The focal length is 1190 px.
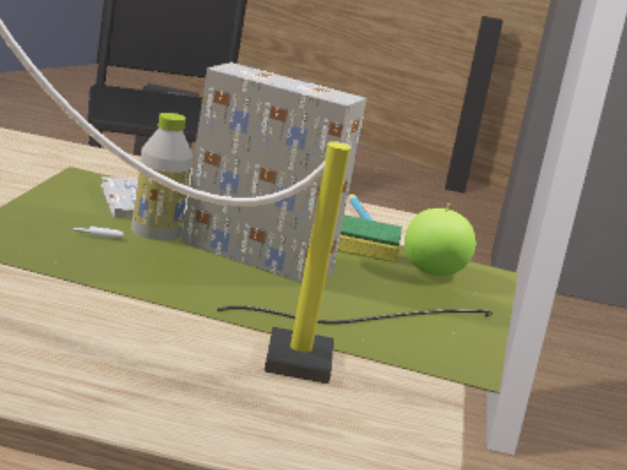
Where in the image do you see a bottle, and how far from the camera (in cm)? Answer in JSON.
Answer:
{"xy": [152, 198], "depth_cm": 135.5}

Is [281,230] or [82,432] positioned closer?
[82,432]

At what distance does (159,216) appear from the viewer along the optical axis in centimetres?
136.2

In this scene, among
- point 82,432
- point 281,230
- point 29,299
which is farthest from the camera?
point 281,230

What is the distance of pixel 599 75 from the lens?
2507 millimetres

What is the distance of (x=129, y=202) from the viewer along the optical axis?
4.738 ft

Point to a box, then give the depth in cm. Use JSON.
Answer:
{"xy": [262, 158], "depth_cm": 130.8}

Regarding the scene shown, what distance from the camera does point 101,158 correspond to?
1.639 metres

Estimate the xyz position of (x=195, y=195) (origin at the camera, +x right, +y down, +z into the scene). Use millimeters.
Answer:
(-108, -36, 1087)

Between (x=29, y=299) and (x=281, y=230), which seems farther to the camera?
(x=281, y=230)

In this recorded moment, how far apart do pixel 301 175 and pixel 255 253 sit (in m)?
0.110

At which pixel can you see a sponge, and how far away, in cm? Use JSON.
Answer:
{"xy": [370, 239], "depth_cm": 143.7}

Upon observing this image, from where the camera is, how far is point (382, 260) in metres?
1.443

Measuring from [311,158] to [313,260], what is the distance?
216 millimetres

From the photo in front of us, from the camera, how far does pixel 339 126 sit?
1.262 metres

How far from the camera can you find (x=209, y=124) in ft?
4.349

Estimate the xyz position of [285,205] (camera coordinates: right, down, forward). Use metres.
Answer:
(-0.031, -0.032, 1.311)

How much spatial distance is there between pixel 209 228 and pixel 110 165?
31.5cm

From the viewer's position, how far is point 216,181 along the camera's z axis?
4.393ft

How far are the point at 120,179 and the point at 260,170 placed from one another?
28.2 cm
